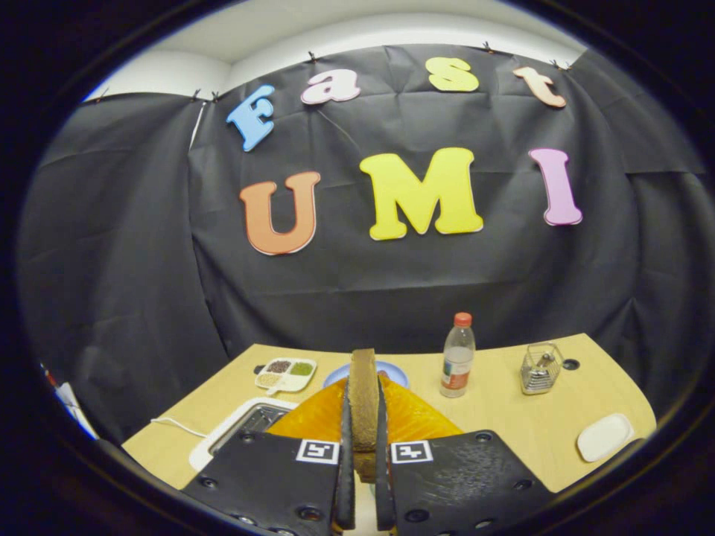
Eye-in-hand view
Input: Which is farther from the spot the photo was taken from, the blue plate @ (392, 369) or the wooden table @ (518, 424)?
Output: The blue plate is farther.
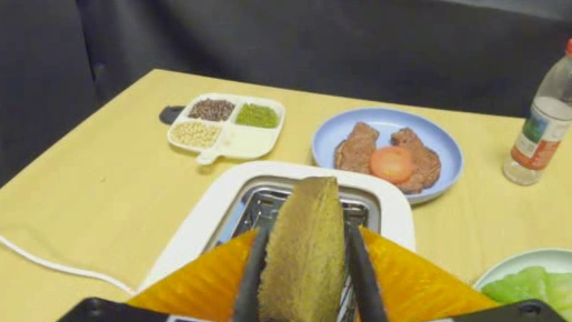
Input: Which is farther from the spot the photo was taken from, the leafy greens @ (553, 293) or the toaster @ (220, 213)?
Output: The leafy greens is farther.
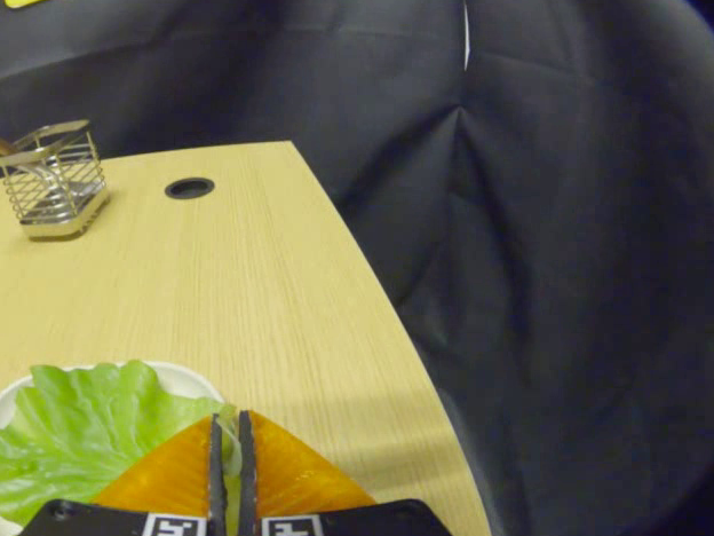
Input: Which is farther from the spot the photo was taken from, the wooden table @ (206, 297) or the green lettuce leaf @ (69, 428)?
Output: The wooden table is farther.
